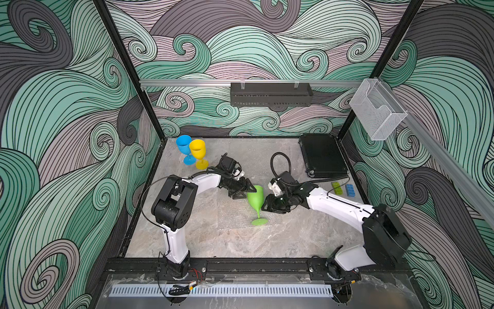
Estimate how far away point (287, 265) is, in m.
0.767
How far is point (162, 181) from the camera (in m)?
1.022
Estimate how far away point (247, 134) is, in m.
1.266
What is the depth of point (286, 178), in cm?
68.8
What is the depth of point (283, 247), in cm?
80.9
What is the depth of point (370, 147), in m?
0.999
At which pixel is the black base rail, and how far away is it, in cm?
(258, 265), 76.4 cm
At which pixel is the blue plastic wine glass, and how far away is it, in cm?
(183, 142), 99.2 cm
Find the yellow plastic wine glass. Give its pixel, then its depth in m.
(197, 146), 1.020 m
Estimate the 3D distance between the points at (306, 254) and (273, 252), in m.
0.137
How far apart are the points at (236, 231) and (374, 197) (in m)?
0.728
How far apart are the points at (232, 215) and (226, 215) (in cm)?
2.8
